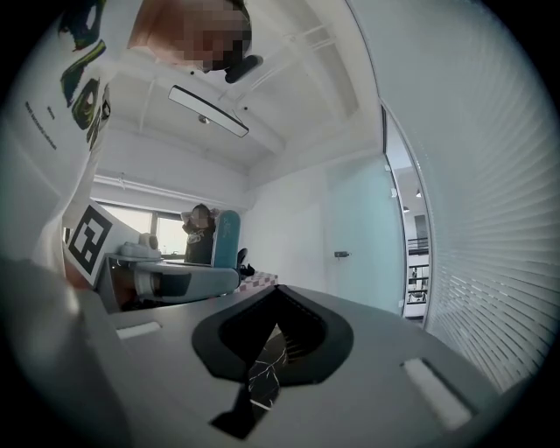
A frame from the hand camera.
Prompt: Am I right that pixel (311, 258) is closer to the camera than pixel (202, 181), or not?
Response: Yes.

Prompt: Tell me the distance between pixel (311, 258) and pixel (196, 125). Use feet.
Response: 10.5 ft.

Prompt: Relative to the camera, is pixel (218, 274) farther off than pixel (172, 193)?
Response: No.

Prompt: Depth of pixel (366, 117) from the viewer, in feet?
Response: 5.4 ft.

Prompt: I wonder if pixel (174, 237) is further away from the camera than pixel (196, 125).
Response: Yes.

